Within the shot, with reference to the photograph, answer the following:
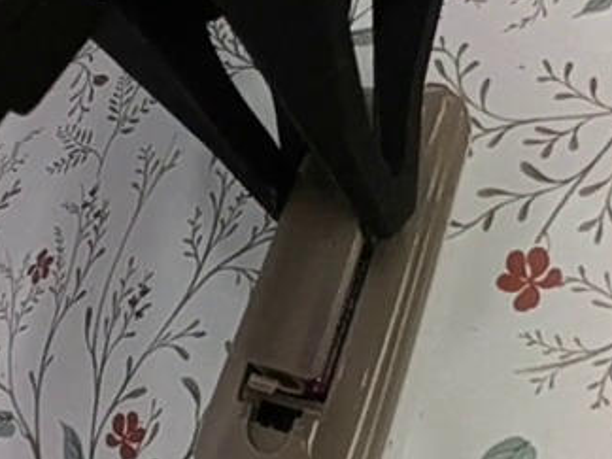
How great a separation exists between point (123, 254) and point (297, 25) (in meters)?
0.15

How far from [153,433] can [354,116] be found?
121 mm

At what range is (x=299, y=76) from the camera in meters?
0.12

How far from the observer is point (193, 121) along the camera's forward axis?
144mm

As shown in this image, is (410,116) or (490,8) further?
(490,8)

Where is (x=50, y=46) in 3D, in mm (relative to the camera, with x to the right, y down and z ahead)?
(-34, -24, 78)

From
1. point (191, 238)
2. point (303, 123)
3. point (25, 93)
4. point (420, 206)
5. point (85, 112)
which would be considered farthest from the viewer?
point (85, 112)

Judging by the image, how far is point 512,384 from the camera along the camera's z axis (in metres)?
0.16

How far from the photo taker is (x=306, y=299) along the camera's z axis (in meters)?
0.15

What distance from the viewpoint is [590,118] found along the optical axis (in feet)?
0.62

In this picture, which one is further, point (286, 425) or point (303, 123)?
point (286, 425)

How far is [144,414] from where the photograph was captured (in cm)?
19.4

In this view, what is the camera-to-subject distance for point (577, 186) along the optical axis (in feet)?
0.59

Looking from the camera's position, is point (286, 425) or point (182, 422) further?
point (182, 422)

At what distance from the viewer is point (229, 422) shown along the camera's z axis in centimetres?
15.7

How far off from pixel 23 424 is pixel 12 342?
0.117ft

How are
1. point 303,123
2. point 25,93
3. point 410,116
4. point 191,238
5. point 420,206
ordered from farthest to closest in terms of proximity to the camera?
1. point 191,238
2. point 420,206
3. point 410,116
4. point 303,123
5. point 25,93

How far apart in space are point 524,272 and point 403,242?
37mm

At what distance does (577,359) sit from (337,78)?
98 millimetres

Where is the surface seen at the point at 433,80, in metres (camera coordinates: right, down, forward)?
(0.045, -0.053, 0.222)

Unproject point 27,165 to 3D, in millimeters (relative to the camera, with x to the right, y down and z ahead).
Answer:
(-132, -29, 286)

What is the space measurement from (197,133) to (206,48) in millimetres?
20

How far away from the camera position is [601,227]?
0.17 metres
